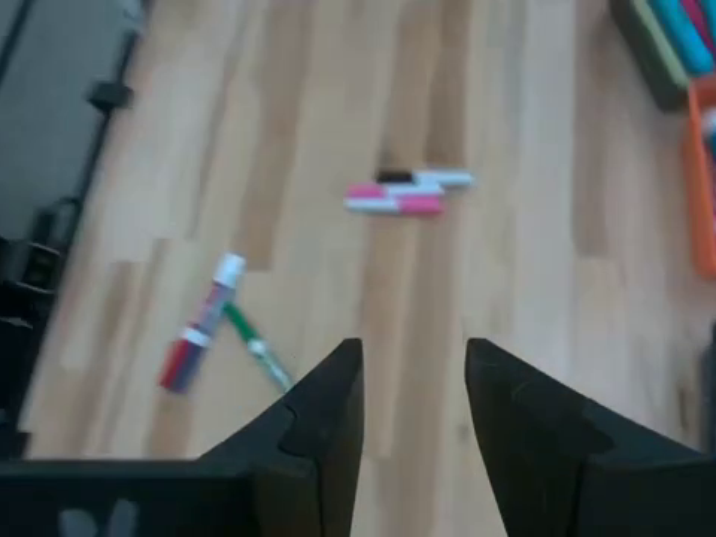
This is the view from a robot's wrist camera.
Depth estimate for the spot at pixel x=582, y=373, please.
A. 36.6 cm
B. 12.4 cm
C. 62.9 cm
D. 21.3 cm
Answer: A
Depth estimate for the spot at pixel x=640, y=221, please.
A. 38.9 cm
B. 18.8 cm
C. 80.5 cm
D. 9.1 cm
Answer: A
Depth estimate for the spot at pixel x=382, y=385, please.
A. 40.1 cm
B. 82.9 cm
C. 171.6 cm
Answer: A
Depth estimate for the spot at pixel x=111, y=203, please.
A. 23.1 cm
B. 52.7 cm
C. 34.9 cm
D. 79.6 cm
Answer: B
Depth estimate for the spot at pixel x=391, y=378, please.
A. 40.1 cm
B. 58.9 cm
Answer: A
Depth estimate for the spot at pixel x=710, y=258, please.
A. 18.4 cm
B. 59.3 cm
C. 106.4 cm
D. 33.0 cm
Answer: D
